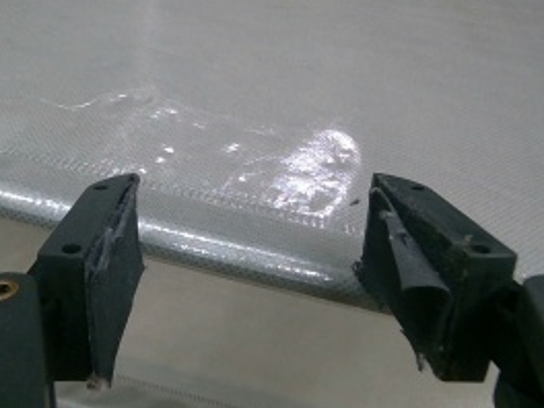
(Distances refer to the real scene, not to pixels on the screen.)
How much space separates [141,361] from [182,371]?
2.6 cm

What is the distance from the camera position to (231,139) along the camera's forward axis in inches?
7.30

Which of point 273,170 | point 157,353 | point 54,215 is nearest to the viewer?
point 54,215

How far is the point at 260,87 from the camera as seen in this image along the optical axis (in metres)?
0.214

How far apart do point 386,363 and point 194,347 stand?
0.123 m

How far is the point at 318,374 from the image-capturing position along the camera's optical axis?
28.8 centimetres

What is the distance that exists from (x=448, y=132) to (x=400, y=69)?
5.2 cm

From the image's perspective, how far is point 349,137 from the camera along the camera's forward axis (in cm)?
20.0

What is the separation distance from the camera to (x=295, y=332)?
0.303 m

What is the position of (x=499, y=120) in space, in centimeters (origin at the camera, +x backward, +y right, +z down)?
(-23.1, 11.0, -4.1)

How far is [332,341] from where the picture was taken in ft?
1.000

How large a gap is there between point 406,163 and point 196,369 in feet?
0.576

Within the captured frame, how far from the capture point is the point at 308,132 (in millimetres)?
197

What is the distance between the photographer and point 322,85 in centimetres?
22.5

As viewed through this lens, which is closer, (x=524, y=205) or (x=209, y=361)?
(x=524, y=205)

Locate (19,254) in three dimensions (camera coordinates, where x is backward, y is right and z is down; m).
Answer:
(-0.300, -0.180, 0.036)

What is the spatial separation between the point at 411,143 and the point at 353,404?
165 mm

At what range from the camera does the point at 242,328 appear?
298 millimetres

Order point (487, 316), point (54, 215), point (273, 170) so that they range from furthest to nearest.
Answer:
point (273, 170), point (54, 215), point (487, 316)

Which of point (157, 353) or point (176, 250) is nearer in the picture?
point (176, 250)

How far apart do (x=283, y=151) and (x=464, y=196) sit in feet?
0.242

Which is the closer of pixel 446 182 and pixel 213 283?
pixel 446 182

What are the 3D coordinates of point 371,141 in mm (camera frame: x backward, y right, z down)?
(-200, 43, -27)
